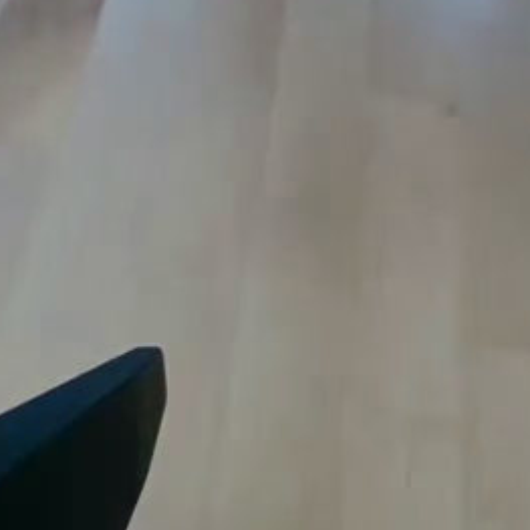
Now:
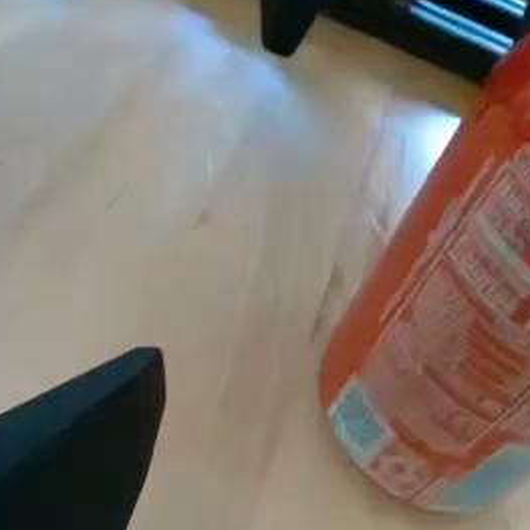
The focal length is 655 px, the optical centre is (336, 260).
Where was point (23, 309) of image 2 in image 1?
out of view
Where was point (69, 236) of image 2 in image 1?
out of view
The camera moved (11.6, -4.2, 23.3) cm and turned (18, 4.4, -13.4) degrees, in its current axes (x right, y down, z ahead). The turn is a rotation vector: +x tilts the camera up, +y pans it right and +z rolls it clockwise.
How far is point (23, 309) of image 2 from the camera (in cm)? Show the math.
Match in image 1: out of view, so can't triangulate
Estimated depth ≈ 17.3 cm
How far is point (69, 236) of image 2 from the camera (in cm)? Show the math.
Match in image 1: out of view, so can't triangulate
Estimated depth ≈ 19.3 cm
